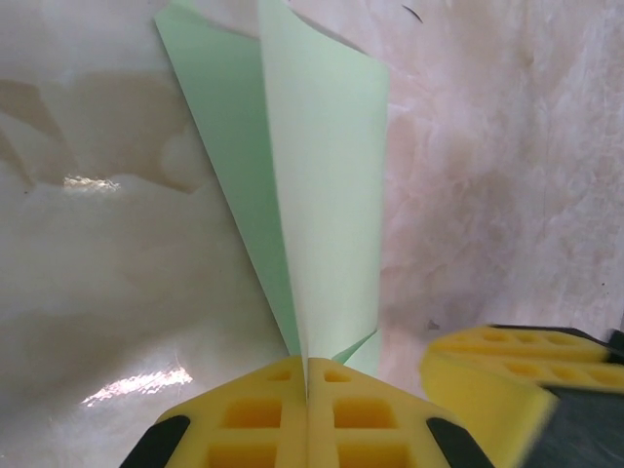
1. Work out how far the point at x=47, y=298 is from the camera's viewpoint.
Looking through the camera, the point at x=47, y=298 is about 3.3 in away.
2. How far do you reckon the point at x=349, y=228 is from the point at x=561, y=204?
The straight-line distance between the point at x=349, y=228 and the point at x=561, y=204 is 8.5 in.
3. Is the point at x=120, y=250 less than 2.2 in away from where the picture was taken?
no
